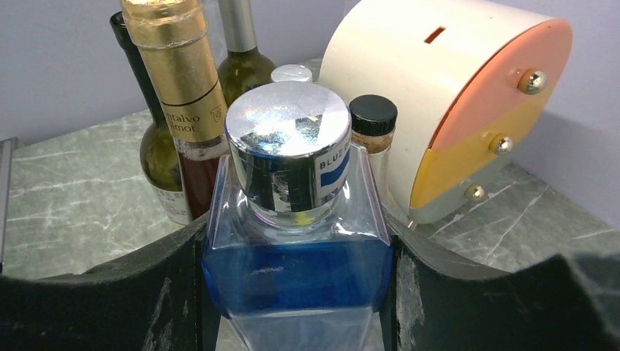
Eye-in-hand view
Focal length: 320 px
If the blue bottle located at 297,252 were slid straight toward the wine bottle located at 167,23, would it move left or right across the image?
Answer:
left
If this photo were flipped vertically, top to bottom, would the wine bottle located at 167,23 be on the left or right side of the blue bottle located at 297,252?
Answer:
left
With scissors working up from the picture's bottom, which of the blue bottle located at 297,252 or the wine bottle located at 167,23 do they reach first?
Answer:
the blue bottle
